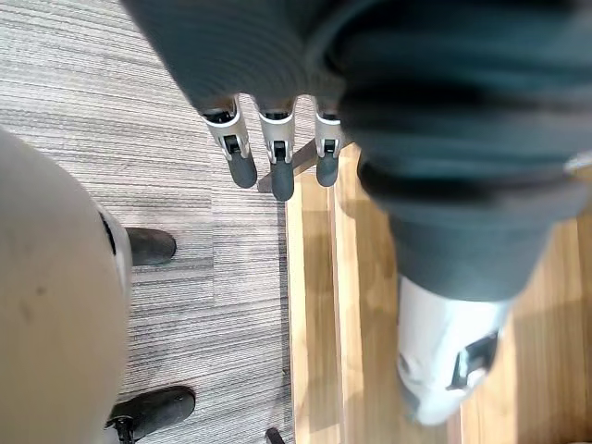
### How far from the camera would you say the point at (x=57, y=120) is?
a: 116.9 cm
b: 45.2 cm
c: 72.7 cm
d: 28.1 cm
b

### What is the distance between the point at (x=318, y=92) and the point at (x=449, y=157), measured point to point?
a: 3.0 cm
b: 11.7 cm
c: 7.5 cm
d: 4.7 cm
a

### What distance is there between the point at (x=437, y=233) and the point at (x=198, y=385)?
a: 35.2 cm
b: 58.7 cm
b

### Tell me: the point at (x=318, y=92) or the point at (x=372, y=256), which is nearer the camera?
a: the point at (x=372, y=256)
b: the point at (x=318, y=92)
b

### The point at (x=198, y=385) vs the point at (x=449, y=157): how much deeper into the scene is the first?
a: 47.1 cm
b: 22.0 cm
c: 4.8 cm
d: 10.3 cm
a

